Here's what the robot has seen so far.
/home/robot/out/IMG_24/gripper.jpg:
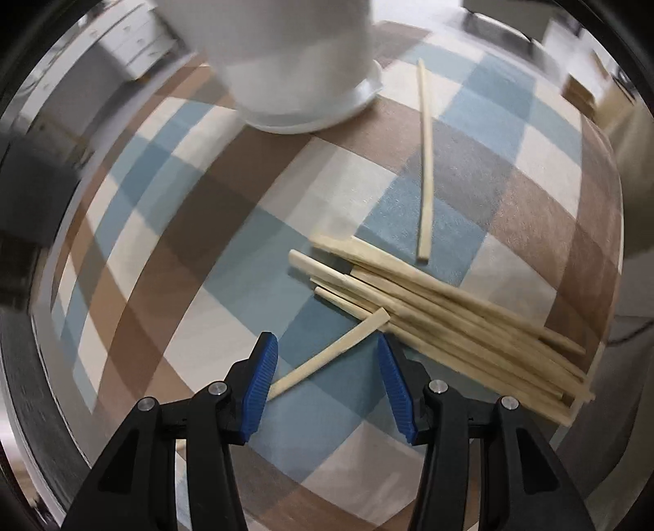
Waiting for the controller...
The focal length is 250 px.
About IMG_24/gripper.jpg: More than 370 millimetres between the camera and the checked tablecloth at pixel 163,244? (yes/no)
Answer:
No
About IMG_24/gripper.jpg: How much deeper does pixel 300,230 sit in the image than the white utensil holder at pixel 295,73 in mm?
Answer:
The gap is 52 millimetres.
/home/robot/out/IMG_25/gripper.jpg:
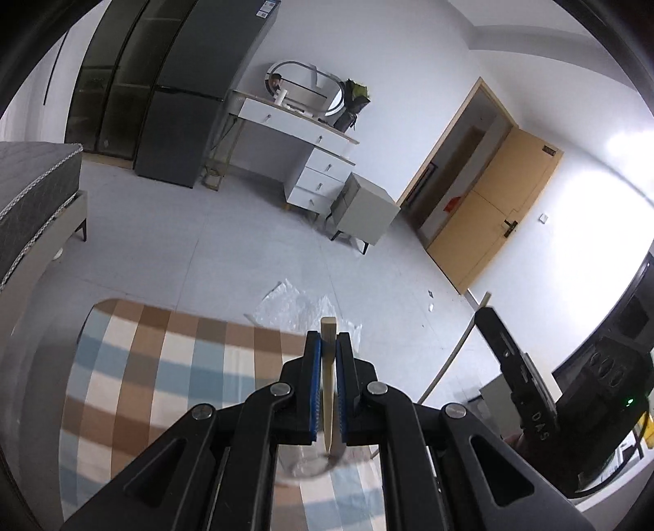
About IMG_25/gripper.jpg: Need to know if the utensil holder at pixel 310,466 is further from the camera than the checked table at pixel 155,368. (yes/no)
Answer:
No
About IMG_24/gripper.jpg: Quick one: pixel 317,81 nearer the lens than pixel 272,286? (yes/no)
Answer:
Yes
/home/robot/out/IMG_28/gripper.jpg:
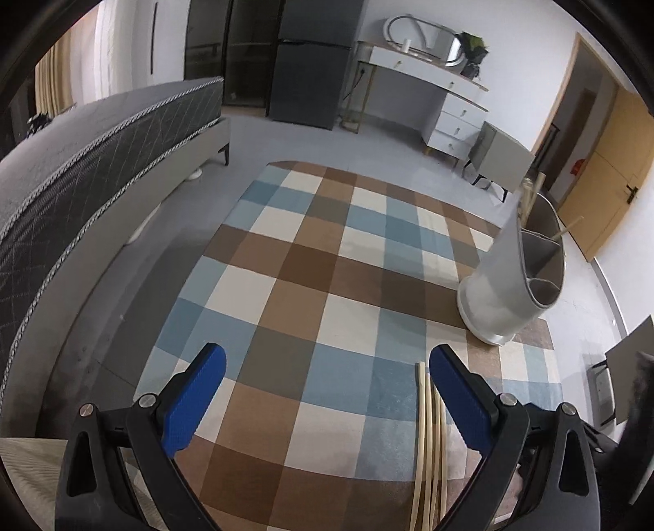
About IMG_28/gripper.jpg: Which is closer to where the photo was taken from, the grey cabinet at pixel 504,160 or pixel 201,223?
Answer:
The nearer one is pixel 201,223.
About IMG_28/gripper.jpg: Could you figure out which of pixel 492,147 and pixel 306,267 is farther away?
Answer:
Pixel 492,147 is the farther one.
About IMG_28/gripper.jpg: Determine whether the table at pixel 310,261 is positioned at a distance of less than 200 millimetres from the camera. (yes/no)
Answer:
No
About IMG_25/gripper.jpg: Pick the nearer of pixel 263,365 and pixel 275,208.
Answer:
Pixel 263,365 is in front.
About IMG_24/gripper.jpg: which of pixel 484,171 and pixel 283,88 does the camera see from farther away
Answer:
It would be pixel 484,171.
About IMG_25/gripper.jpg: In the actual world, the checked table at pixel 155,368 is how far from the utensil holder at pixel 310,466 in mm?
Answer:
It's about 302 millimetres.
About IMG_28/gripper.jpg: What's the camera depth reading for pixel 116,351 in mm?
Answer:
About 466 millimetres from the camera.
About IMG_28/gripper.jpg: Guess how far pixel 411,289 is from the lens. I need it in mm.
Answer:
Depth: 315 millimetres.
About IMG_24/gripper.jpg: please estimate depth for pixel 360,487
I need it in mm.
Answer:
104 millimetres from the camera.
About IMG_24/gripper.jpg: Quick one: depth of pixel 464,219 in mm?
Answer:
Looks like 119 millimetres.
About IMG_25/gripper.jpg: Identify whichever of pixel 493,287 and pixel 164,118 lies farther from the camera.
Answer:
Pixel 493,287 lies farther out.
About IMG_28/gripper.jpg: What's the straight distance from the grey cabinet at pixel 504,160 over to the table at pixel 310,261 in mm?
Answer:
Close to 1747 millimetres.
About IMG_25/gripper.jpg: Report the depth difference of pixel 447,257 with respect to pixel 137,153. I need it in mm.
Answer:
Roughly 1582 millimetres.
